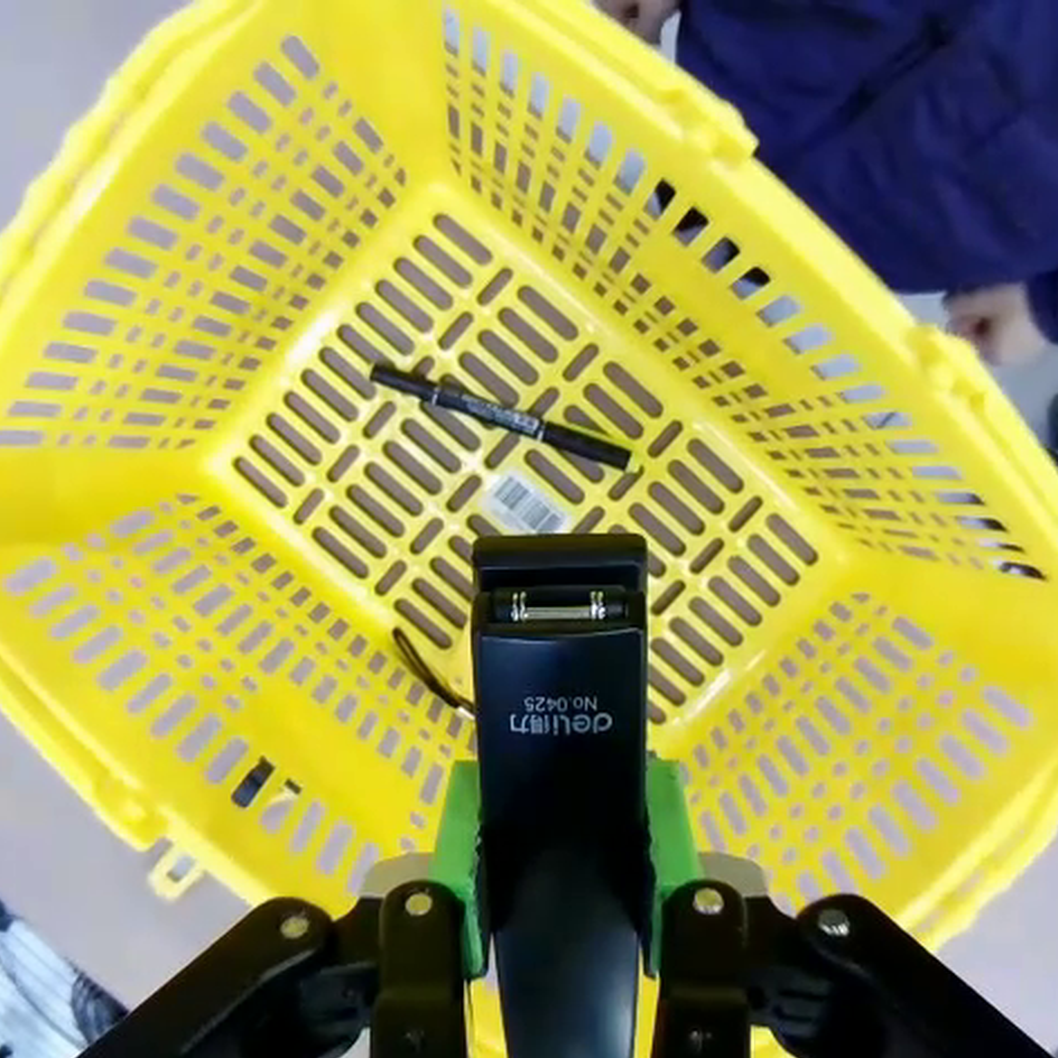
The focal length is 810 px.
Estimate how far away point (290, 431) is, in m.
0.380
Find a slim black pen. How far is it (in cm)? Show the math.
Pixel: (577, 442)
Edge pixels: (371, 370), (629, 460)
Size in the image = √((629 − 371)² + (460 − 370)²) = 273 px
True size ≈ 12.6 cm
Distance from the camera = focal length × true size / size in the image = 810 × 12.6 / 273 = 37.4 cm
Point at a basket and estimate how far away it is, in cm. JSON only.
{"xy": [166, 525], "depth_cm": 32.4}
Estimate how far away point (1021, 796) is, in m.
0.221
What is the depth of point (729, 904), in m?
0.100
